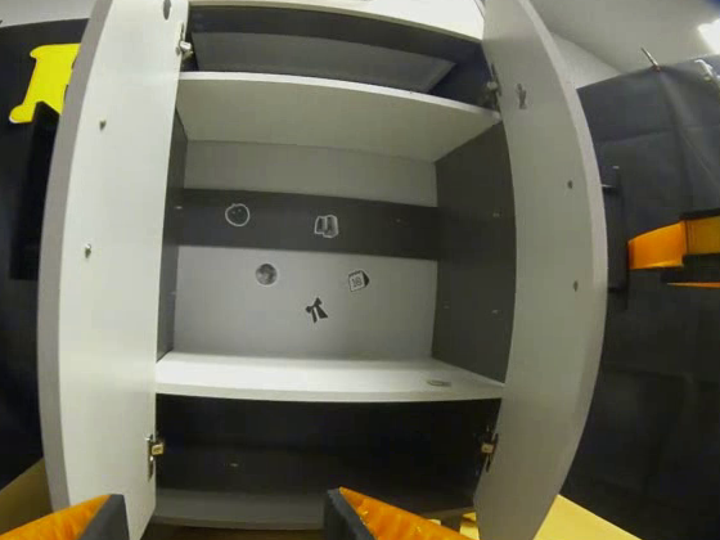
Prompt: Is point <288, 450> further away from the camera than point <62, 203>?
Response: yes

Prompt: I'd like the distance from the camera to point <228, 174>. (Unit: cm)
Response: 72.9 centimetres

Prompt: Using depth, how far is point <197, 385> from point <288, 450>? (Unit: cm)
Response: 33.7 centimetres

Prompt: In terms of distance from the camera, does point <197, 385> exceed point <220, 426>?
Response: no

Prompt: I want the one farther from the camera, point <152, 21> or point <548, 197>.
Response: point <548, 197>

